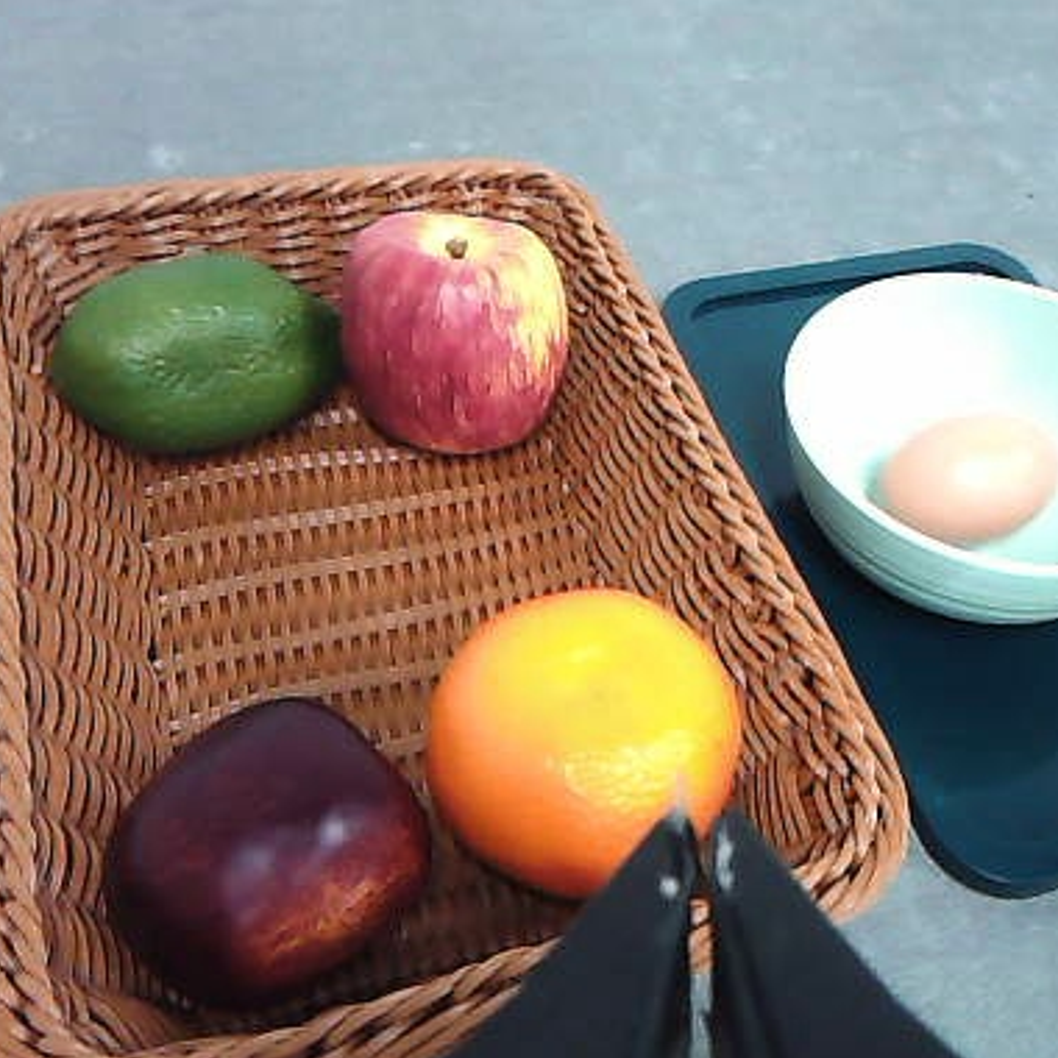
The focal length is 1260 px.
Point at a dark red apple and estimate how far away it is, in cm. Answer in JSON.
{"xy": [271, 850], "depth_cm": 26.2}
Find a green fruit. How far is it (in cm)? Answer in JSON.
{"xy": [190, 354], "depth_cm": 37.1}
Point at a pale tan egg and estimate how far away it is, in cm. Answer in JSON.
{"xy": [970, 480], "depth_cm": 42.4}
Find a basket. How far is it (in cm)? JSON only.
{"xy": [148, 594], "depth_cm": 36.7}
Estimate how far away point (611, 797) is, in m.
0.283
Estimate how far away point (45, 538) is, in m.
0.331
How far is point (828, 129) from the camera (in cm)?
61.4
